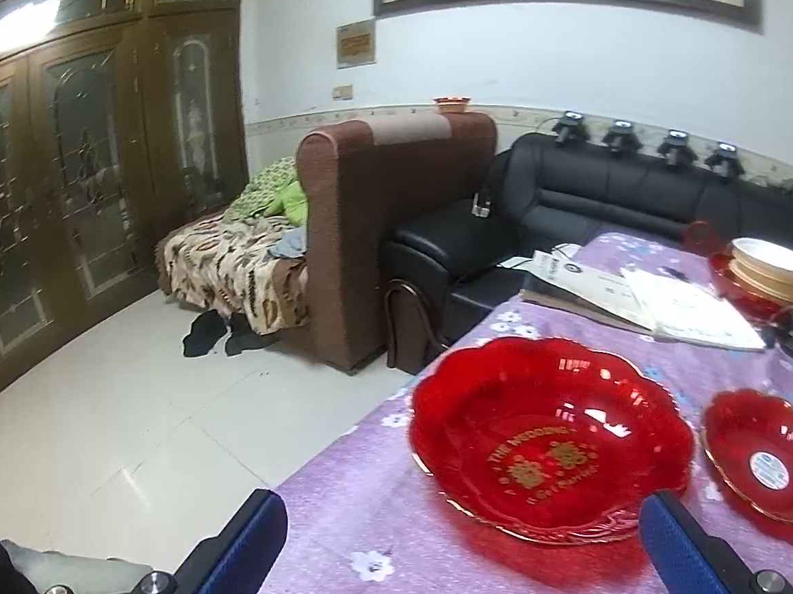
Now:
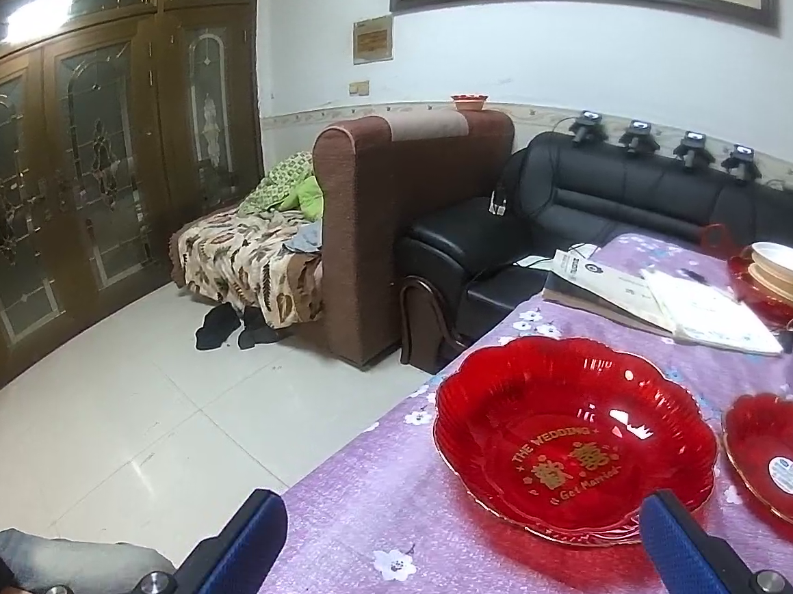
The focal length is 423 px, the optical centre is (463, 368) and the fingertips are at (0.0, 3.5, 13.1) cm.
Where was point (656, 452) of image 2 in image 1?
[635, 450]
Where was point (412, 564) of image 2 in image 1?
[390, 565]
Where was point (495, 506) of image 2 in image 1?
[471, 506]
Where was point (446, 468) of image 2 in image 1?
[422, 470]
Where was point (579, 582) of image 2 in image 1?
[556, 580]
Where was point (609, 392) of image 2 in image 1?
[586, 391]
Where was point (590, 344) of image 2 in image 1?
[567, 343]
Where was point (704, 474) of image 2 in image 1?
[681, 471]
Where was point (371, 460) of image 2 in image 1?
[349, 462]
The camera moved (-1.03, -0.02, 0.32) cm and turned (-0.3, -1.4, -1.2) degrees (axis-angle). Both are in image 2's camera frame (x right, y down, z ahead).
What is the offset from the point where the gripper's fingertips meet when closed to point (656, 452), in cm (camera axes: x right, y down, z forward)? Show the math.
In image 1: (635, 450)
Lens distortion: too large to triangulate
Depth ≈ 29.4 cm
Right of the camera ≈ 14.7 cm
Down from the camera ≈ 6.4 cm
Offset = (right, down, depth) - fingertips = (14.7, 6.4, 29.4) - (0.0, 3.5, 13.1) = (14.7, 2.9, 16.3) cm
Would closing now pinch that exact spot? no
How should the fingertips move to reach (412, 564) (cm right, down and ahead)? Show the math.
In image 1: (390, 565)
Lens distortion: too large to triangulate
Depth ≈ 22.7 cm
Right of the camera ≈ -3.0 cm
Down from the camera ≈ 11.5 cm
Offset = (right, down, depth) - fingertips = (-3.0, 11.5, 22.7) - (0.0, 3.5, 13.1) = (-3.0, 8.0, 9.6) cm
Would closing now pinch that exact spot? no
